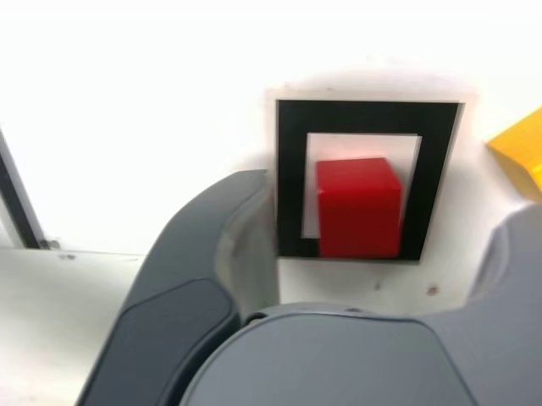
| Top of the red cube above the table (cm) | 4 |
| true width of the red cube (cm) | 4 |
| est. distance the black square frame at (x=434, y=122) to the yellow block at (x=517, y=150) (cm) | 4 |
